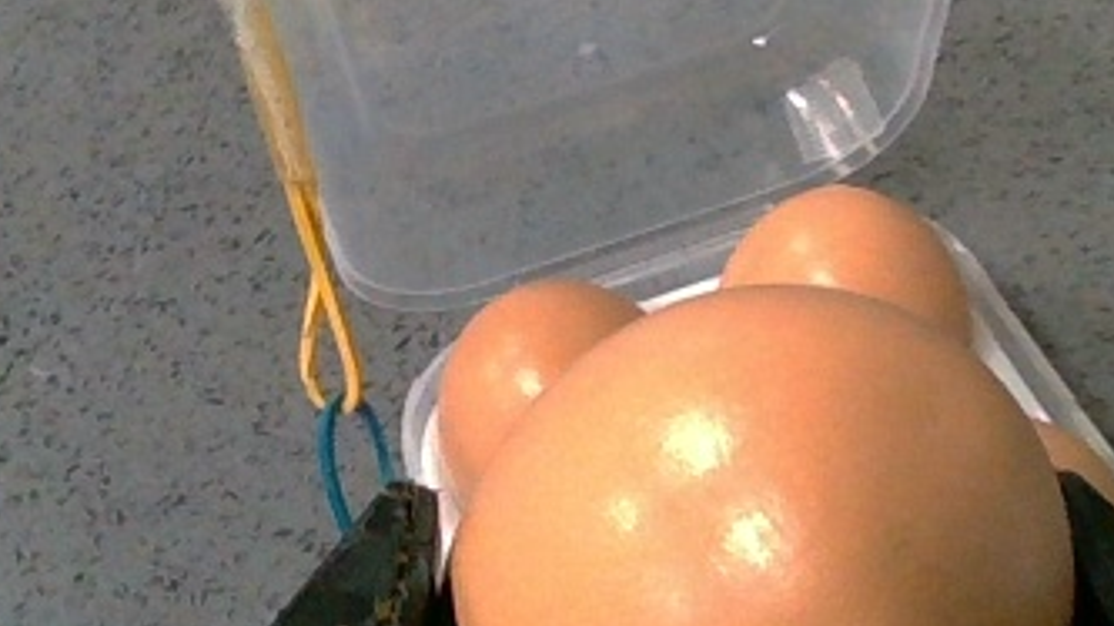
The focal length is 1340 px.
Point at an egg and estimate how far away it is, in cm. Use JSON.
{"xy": [767, 577], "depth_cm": 7.5}
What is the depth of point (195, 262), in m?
0.30
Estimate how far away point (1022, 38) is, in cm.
32.6
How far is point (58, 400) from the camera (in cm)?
27.9
